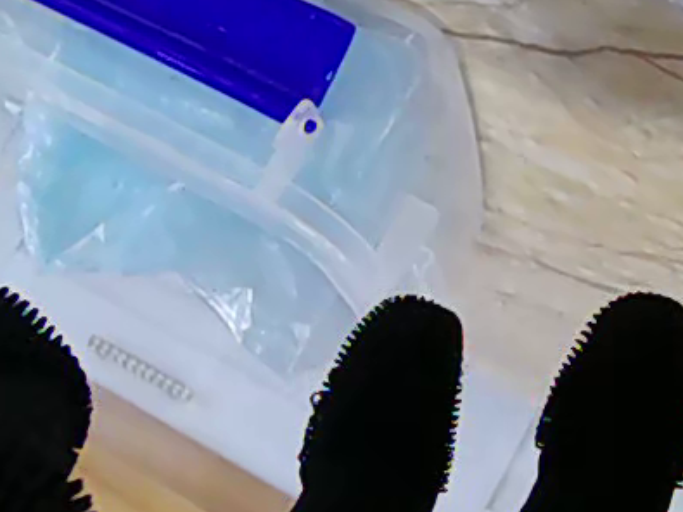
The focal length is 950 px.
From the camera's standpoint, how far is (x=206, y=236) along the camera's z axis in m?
0.246

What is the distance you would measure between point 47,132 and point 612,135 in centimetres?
14.9

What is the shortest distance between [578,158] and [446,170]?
1.52 inches

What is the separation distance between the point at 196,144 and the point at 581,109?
0.308ft

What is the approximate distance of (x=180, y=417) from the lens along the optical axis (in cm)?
58.3

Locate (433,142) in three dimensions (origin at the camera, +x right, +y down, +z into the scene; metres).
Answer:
(0.026, -0.031, 0.261)

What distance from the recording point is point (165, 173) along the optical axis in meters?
0.242

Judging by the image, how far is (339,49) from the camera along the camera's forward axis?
21.9 centimetres

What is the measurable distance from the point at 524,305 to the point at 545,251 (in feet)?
0.233

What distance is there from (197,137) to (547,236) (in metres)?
0.138

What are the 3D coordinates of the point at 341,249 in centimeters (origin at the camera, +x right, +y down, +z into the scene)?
(0.1, -0.1, 23.5)

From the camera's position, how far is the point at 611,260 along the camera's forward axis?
300mm

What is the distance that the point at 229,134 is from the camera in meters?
0.221

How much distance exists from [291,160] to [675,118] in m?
0.088

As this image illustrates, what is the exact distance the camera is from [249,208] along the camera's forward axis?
0.229m

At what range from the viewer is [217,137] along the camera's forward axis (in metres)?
0.221

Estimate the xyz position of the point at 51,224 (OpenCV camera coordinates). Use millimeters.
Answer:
(-81, -8, 282)

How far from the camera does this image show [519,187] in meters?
0.294
